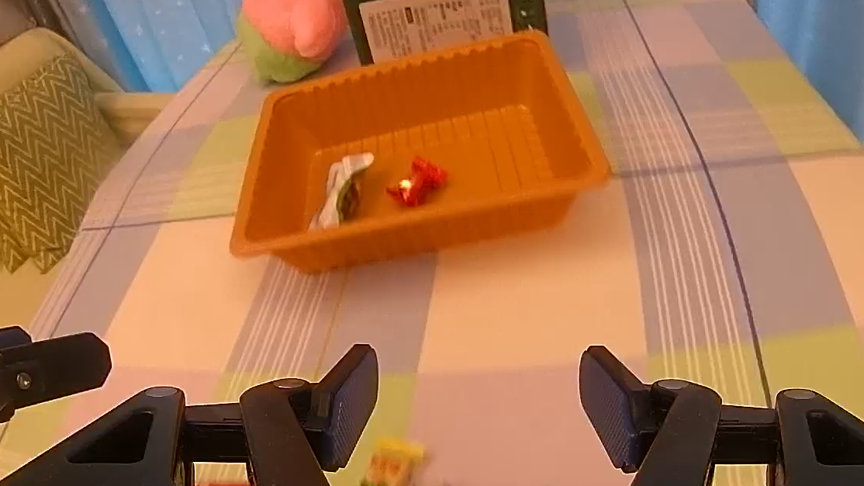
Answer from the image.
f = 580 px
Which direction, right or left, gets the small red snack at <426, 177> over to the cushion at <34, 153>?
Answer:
left
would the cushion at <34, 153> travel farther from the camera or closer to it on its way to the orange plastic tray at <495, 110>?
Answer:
closer
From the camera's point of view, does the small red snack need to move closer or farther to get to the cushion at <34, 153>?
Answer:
farther
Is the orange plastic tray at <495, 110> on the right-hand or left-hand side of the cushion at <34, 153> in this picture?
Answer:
right
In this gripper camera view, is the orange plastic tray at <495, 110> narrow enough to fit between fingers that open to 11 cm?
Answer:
no
